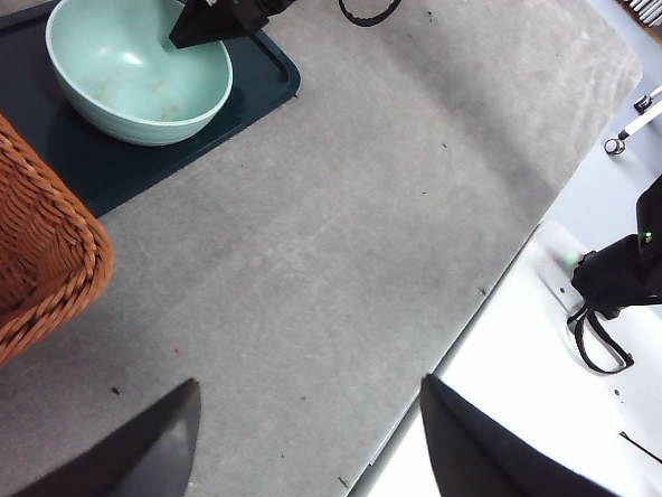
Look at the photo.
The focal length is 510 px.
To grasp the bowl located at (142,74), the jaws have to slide left.
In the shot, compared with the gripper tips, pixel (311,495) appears lower.
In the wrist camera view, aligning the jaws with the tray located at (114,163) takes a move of 0.143 m left and 0.014 m up.
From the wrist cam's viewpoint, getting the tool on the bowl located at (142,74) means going up.
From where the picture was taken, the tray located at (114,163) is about 0.366 m away.
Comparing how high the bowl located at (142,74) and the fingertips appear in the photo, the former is higher.
